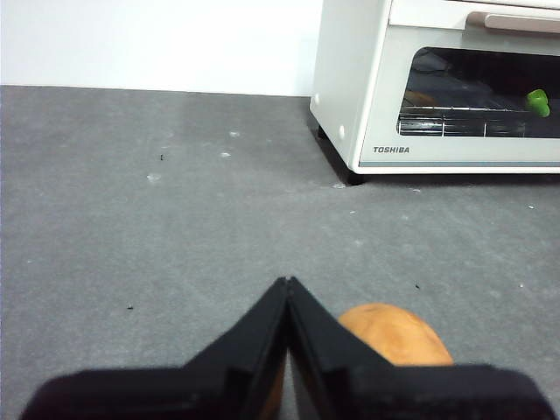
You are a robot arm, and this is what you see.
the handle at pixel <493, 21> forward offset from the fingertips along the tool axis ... 28 centimeters
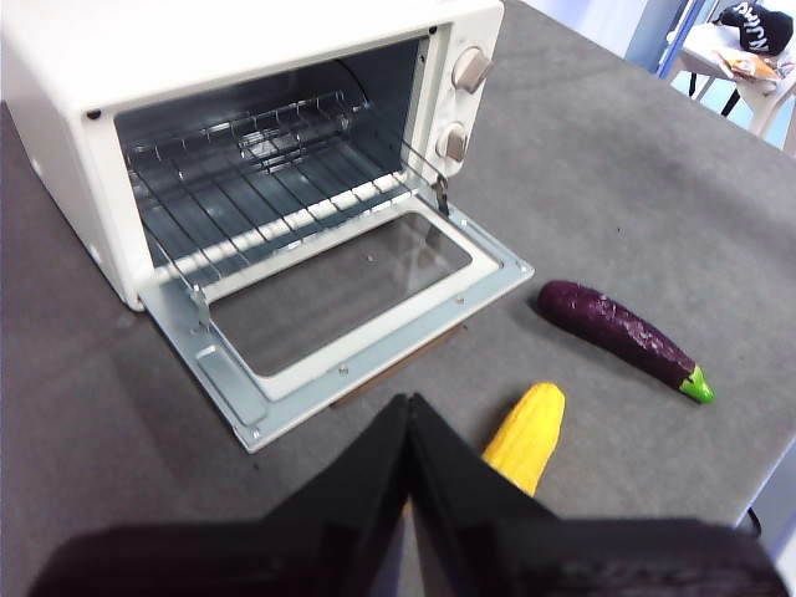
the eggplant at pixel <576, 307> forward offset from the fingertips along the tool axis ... 37 centimeters
